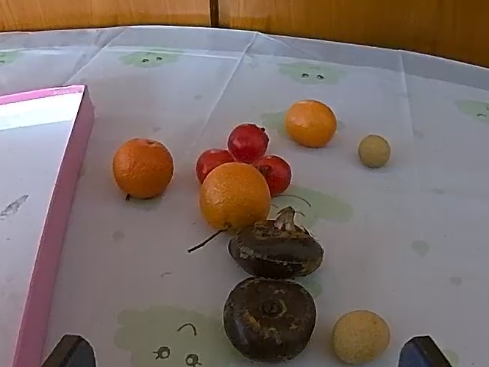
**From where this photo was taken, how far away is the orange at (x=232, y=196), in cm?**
24.8 centimetres, roughly.

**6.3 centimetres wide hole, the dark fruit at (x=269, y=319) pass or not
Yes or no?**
Yes.

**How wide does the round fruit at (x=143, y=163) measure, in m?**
Just about 0.038 metres.

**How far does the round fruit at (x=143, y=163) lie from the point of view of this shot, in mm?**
The round fruit at (x=143, y=163) sits about 272 millimetres away.

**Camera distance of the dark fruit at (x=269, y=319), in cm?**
It's roughly 19.7 centimetres from the lens.

